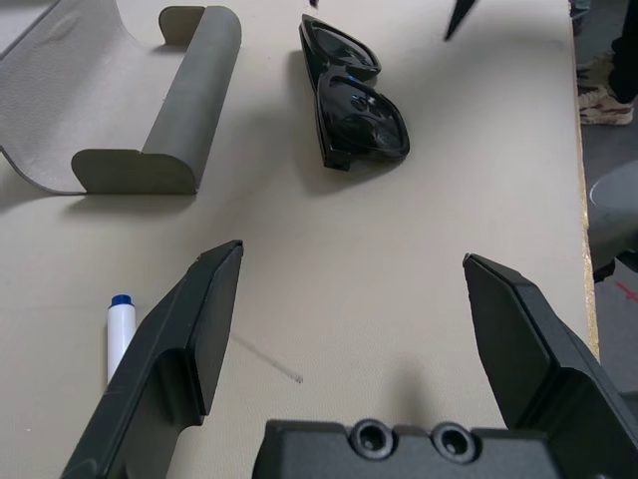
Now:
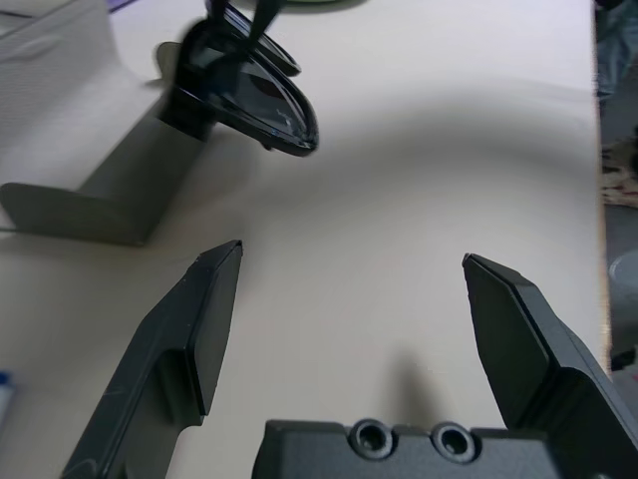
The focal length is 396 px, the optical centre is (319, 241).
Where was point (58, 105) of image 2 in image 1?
[87, 79]
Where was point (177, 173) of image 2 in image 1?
[212, 128]
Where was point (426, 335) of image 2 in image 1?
[446, 234]
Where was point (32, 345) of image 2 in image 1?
[134, 278]
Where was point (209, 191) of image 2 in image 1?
[241, 141]
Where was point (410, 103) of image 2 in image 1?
[402, 42]
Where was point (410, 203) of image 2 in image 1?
[416, 132]
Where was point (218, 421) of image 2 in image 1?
[298, 313]
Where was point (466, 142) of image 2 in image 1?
[457, 73]
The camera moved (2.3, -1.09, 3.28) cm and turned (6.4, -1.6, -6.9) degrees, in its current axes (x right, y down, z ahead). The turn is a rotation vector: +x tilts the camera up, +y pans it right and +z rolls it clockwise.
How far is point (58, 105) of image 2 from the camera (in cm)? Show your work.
Same point in image 1: (87, 79)
Lens distortion: small
With the camera's turn undone = (87, 79) rotated by (-6.4, 1.6, 6.9) degrees = (128, 106)
Shift in x = 128 − 58 = 70 px
Pixels from centre = 128 − 319 = -191 px
Depth = (focal length × move right − pixels from centre × move ahead) / shift = (396 × 2.3 − (-191) × 3.28) / 70 = (910.8 − (-626.48)) / 70 = 1537.28 / 70 = 22.0 cm
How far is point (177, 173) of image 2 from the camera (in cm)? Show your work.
Same point in image 1: (212, 128)
Lens distortion: small
With the camera's turn undone = (212, 128) rotated by (-6.4, 1.6, 6.9) degrees = (238, 164)
Shift in x = 238 − 177 = 61 px
Pixels from centre = 238 − 319 = -81 px
Depth = (focal length × move right − pixels from centre × move ahead) / shift = (396 × 2.3 − (-81) × 3.28) / 61 = (910.8 − (-265.68)) / 61 = 1176.48 / 61 = 19.3 cm
